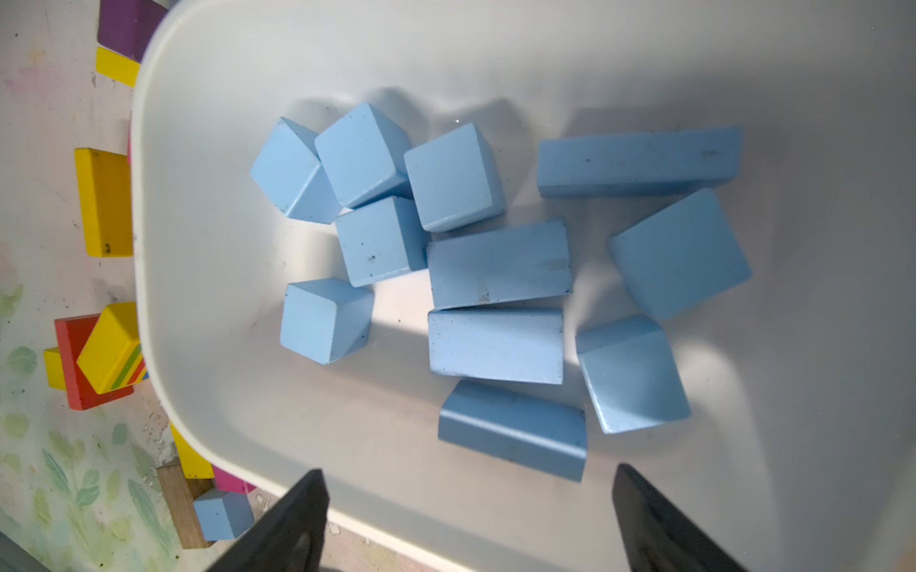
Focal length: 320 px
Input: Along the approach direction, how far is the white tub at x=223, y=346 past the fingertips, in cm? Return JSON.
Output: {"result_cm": 6.7}
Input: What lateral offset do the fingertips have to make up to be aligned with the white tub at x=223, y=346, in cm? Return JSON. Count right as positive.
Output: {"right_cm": -11.9}
